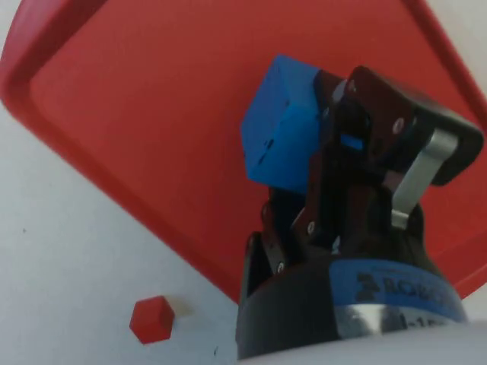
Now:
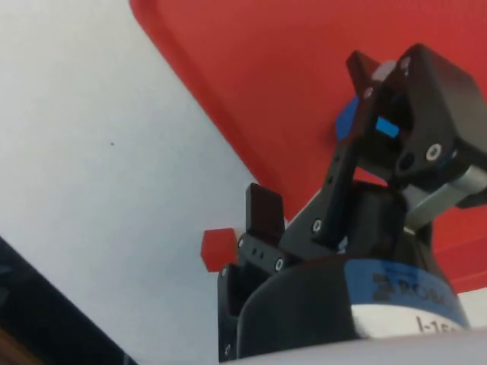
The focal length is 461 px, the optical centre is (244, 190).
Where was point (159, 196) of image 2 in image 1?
[82, 275]
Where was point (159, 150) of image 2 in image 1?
[70, 230]
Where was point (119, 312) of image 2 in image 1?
out of view
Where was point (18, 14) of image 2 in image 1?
out of view
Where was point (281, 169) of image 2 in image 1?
[191, 230]
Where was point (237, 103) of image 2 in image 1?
[130, 173]
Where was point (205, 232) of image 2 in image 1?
[136, 303]
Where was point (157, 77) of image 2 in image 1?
[48, 161]
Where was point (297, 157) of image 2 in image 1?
[203, 216]
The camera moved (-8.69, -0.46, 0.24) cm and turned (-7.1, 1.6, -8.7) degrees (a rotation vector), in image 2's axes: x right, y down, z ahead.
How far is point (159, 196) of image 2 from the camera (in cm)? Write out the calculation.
Same point in image 1: (82, 275)
Lens distortion: small
Without the rotation = (82, 275) rotated by (7.1, -1.6, 8.7) degrees = (63, 191)
Parallax in x = 63 − 159 = -96 px
Pixels from centre = 63 − 244 = -181 px
Depth = (focal length × move right − pixels from centre × move ahead) / parallax = (461 × (-8.69) − (-181) × 0.24) / (-96) = (-4006.09 − (-43.44)) / (-96) = -3962.65 / (-96) = 41.3 cm
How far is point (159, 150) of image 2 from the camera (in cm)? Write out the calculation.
Same point in image 1: (70, 230)
Lens distortion: small
Without the rotation = (70, 230) rotated by (7.1, -1.6, 8.7) degrees = (55, 145)
Parallax in x = 55 − 159 = -104 px
Pixels from centre = 55 − 244 = -189 px
Depth = (focal length × move right − pixels from centre × move ahead) / parallax = (461 × (-8.69) − (-189) × 0.24) / (-104) = (-4006.09 − (-45.36)) / (-104) = -3960.73 / (-104) = 38.1 cm
